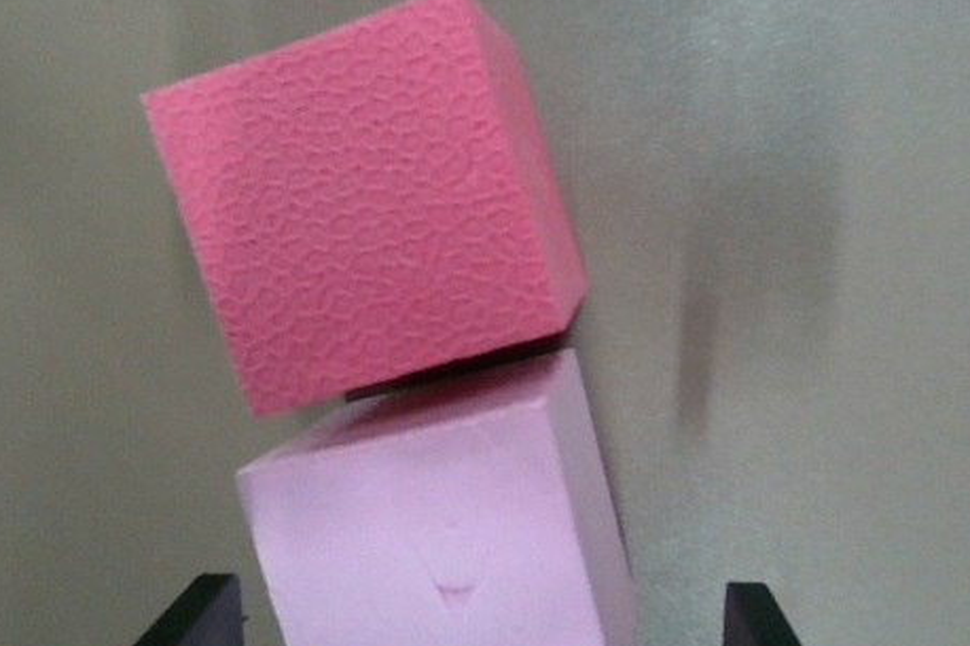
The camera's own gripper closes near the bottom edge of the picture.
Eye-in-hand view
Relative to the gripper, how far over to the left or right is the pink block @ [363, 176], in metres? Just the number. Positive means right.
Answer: -0.019
